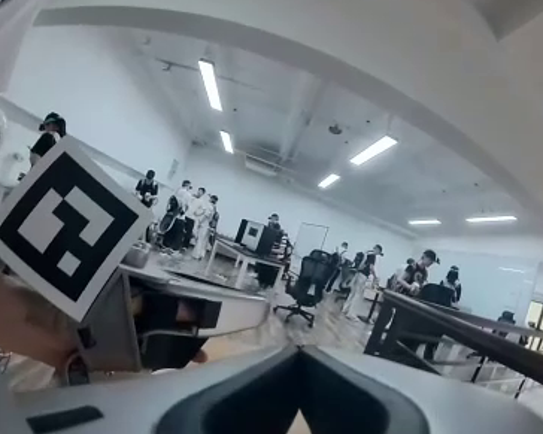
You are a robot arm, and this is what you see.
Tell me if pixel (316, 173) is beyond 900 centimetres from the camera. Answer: no
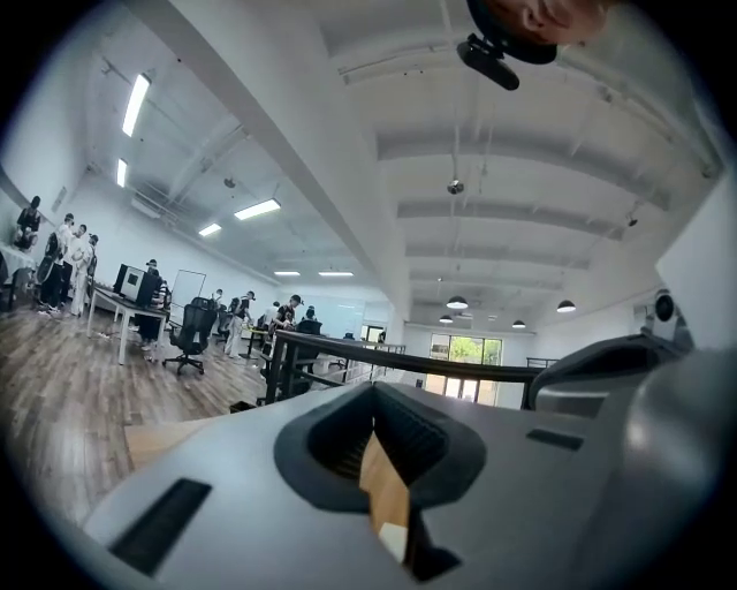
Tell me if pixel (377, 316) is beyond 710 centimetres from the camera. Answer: no
